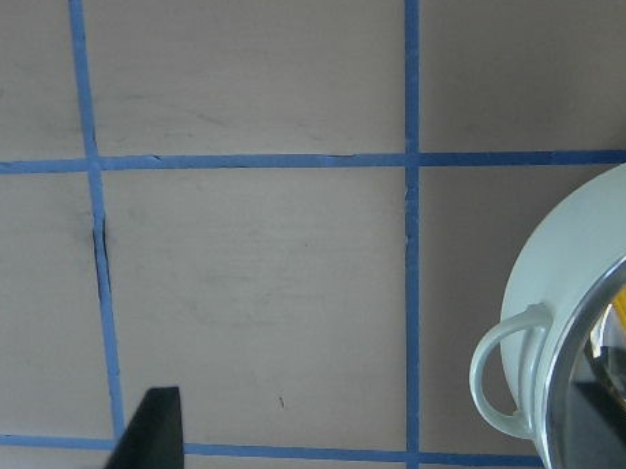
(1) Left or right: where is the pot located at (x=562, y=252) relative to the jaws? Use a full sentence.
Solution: From the hand's current position, the pot located at (x=562, y=252) is to the right.
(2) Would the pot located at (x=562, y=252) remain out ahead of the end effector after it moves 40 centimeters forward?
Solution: no
